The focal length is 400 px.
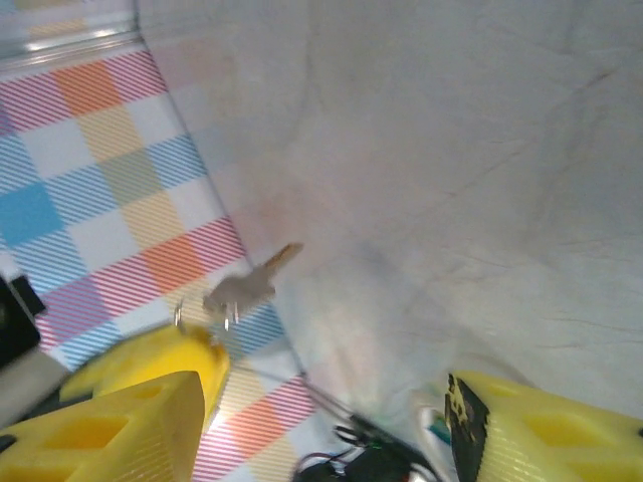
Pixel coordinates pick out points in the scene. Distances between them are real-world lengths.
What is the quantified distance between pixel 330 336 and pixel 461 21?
416mm

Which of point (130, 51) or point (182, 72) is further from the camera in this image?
point (130, 51)

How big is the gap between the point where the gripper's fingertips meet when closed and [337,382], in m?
0.525

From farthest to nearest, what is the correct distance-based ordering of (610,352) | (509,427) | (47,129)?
(47,129) > (610,352) > (509,427)

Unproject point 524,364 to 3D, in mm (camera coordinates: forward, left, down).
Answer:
(239, -127, 74)

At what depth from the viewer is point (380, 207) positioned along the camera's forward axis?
29.7cm

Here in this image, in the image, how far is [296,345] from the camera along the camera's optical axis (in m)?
0.697

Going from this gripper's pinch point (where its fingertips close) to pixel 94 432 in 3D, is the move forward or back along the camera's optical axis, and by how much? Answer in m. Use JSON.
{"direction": "back", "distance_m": 0.021}

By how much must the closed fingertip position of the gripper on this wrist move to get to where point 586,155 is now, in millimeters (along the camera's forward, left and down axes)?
(65, -108, -70)

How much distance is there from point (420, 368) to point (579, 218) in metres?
0.219

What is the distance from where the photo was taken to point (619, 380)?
18.9cm

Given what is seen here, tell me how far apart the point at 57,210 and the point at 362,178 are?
60.0cm

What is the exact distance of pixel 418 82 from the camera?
0.216 m

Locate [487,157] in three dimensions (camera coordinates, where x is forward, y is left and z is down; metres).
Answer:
(0.198, -0.086, -0.043)

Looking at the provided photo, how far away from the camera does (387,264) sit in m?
0.325

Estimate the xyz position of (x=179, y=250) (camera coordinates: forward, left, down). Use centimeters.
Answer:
(73.4, 25.6, 1.5)

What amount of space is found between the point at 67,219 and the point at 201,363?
0.662 meters

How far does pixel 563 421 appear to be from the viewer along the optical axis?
0.070 m

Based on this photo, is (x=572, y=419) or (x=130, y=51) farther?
(x=130, y=51)

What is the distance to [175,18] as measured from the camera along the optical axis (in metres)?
0.507

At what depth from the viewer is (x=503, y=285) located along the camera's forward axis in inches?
8.89

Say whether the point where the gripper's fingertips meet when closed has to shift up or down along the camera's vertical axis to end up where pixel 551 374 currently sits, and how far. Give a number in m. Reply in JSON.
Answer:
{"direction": "down", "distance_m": 0.040}

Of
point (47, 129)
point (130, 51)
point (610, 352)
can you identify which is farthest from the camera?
point (130, 51)

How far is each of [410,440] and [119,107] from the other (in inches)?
28.40

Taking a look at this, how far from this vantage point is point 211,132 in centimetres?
58.1

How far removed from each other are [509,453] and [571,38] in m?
0.151

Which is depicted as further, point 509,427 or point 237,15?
point 237,15
